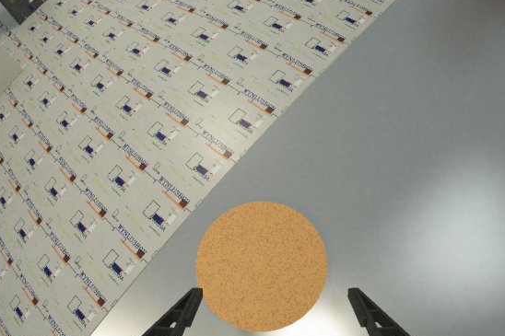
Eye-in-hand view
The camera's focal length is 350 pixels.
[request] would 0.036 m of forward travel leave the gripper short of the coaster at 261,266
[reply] Yes.
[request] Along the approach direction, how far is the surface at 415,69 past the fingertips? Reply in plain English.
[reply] It's 0.144 m.
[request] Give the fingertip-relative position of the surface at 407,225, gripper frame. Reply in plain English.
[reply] You'd move 0.098 m to the right, 0.015 m up and 0.076 m forward.
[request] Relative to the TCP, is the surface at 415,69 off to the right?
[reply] Yes.
